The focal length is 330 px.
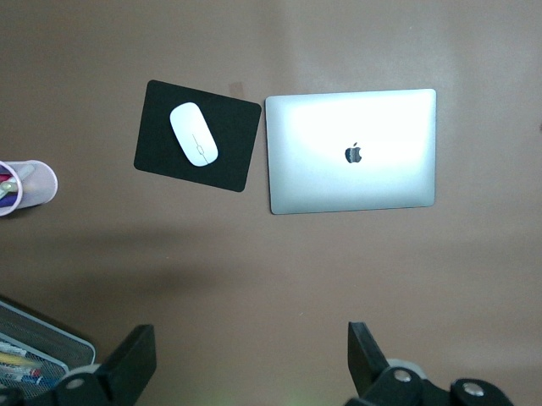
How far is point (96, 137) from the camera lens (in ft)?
1.93

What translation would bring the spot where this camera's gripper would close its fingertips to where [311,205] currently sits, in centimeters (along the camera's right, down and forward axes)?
(7.9, -6.3, 43.8)

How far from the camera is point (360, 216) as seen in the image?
0.61 m

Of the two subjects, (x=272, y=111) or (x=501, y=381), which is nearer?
(x=272, y=111)

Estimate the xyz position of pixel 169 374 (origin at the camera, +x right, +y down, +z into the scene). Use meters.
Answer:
(-0.209, 0.337, 0.655)

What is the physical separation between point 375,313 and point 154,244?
446 millimetres

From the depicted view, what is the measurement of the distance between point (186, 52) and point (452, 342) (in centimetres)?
74.6

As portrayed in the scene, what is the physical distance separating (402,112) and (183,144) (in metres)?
0.39

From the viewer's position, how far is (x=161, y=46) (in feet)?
1.86

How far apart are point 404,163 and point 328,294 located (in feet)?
0.93

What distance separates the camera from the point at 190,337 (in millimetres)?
644

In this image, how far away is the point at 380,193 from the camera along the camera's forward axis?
0.60 metres

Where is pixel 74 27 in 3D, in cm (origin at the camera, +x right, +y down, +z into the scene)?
(-34.4, -31.0, 56.2)

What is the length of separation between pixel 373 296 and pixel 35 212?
2.168 ft

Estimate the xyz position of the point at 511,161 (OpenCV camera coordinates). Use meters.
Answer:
(0.437, -0.082, 0.598)

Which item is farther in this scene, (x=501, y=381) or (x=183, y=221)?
(x=501, y=381)

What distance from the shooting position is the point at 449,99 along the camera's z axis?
582 millimetres

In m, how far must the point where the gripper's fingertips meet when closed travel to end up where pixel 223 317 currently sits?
0.51

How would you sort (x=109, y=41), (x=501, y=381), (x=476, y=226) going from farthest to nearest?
(x=501, y=381) > (x=476, y=226) > (x=109, y=41)

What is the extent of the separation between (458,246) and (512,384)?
0.32m

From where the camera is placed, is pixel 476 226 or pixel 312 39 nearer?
pixel 312 39

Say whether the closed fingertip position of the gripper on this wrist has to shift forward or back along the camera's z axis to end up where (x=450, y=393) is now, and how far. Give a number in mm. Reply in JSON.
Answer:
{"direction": "back", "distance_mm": 65}

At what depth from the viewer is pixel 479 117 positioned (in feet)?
1.92

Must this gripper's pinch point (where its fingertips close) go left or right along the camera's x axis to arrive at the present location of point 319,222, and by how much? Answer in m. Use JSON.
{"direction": "right", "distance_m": 0.096}

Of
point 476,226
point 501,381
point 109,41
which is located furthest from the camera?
point 501,381

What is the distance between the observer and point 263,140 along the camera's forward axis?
592 millimetres

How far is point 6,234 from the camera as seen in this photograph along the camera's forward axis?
0.61m
